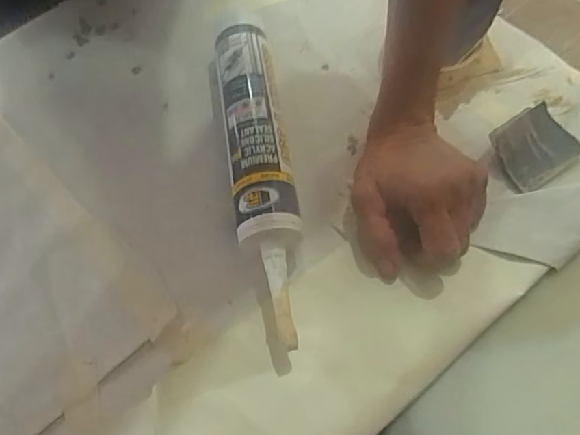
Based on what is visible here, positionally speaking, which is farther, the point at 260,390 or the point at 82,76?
the point at 82,76

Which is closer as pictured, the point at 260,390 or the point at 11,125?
the point at 260,390

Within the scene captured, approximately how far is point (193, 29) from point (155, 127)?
0.12m

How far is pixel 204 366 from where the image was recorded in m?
0.33

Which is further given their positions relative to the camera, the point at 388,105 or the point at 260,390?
the point at 388,105

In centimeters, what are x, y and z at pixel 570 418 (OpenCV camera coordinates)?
(18.3, 13.4, 34.1)

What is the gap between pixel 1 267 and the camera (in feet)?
1.16

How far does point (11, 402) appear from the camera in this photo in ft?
1.02

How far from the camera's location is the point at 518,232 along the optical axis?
401mm

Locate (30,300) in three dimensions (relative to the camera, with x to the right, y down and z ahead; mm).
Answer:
(-197, 63, 345)

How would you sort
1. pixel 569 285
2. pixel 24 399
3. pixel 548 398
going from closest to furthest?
pixel 24 399, pixel 548 398, pixel 569 285

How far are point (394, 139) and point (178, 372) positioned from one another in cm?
23.2

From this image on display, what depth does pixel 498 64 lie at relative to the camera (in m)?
0.48

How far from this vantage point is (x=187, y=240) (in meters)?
0.38

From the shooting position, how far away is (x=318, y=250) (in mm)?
386

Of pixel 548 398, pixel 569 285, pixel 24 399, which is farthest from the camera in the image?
pixel 569 285

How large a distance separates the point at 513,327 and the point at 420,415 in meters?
0.09

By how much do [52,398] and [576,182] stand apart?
436 millimetres

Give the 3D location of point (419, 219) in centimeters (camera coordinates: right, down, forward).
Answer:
(8.9, 0.3, 35.7)

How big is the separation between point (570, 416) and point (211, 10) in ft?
1.50

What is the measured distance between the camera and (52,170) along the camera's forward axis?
0.40 m

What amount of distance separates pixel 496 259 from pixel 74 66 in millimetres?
407

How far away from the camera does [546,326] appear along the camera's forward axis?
368mm
